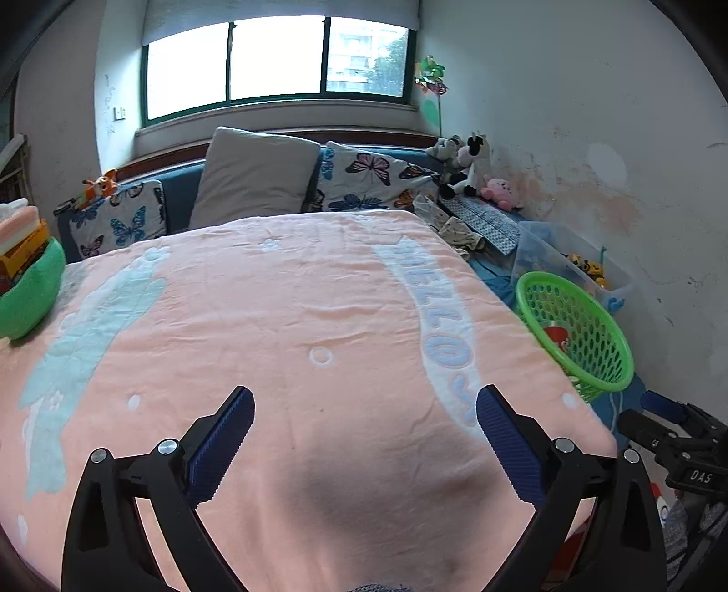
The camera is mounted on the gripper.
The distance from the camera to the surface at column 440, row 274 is 443 millimeters.
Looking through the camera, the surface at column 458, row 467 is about 209 millimeters away.
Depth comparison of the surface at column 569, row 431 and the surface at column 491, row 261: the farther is the surface at column 491, row 261.
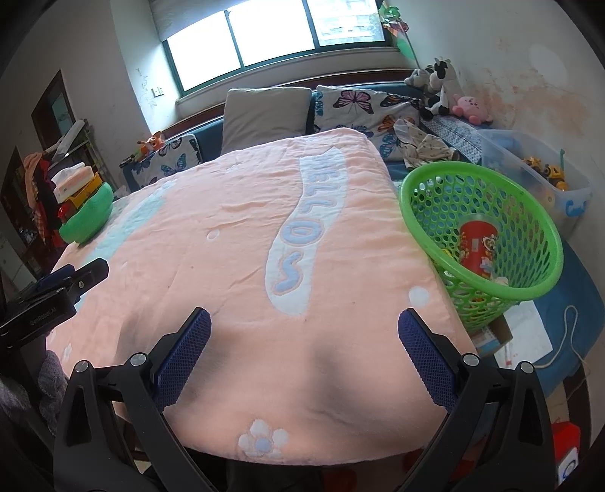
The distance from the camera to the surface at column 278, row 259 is 280 millimeters.
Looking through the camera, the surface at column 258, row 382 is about 173 millimeters away.
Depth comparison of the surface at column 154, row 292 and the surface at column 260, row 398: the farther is the surface at column 154, row 292.
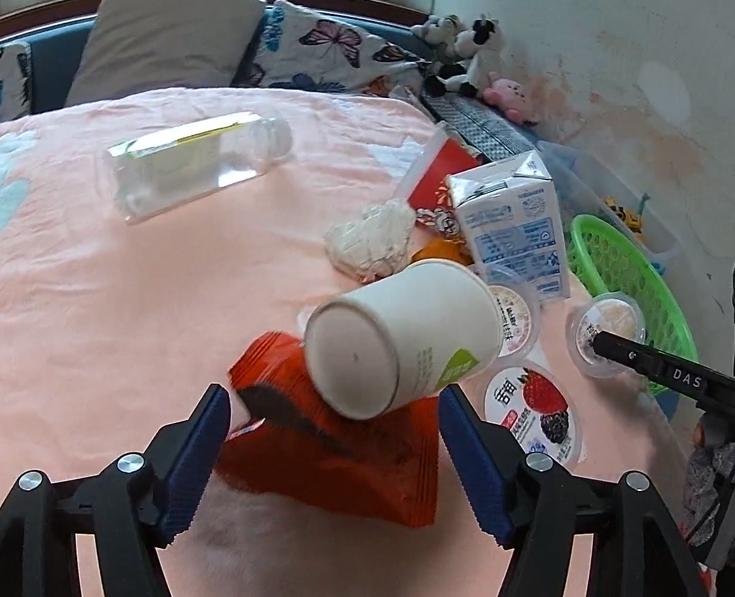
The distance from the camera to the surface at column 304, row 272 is 250 millimeters.
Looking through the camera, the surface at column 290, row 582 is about 128 millimeters away.
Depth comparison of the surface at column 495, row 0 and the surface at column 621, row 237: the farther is the surface at column 495, row 0.
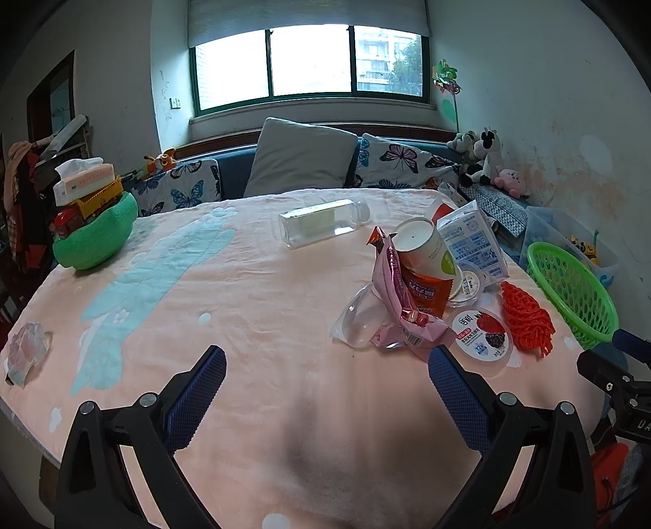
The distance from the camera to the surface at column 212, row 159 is 1173 millimeters.
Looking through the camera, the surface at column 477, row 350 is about 217 millimeters away.
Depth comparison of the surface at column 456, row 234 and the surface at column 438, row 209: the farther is the surface at column 438, row 209.
